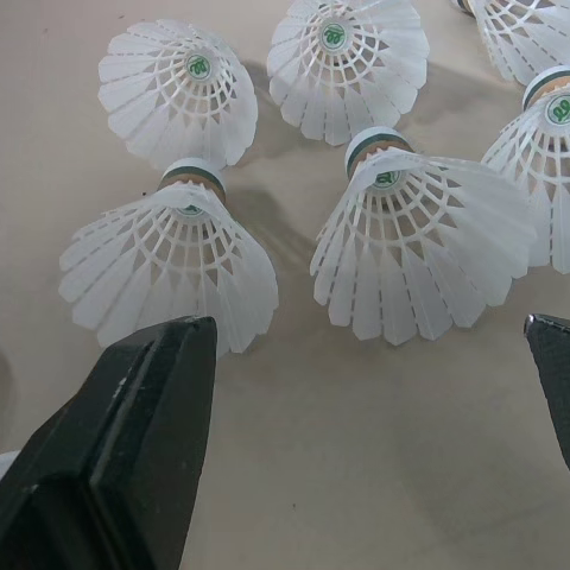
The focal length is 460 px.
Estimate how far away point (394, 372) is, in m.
0.143
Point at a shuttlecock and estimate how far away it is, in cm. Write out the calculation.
Location: (347, 58)
Endpoints: (267, 72), (425, 72)
Size in pixels = 425 - 267 = 158 px
Physical size ~ 7.3 cm
Distance = focal length * physical size / size in pixels = 460 * 7.3 / 158 = 21.3 cm
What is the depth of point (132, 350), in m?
0.073
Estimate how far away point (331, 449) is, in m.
0.132
